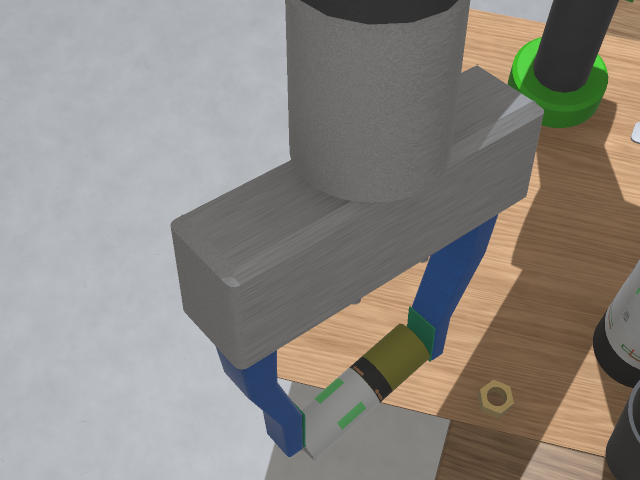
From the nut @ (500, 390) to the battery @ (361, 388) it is 410 millimetres.
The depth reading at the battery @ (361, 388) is 424 millimetres.
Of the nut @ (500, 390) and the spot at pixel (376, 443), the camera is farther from the spot at pixel (376, 443).
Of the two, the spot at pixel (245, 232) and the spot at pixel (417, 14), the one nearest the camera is the spot at pixel (417, 14).
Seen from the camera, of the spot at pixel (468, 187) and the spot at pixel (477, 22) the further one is the spot at pixel (477, 22).
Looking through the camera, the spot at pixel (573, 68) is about 888 millimetres away.
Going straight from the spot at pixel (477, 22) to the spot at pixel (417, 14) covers 770 millimetres.
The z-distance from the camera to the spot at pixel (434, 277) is 424 millimetres.
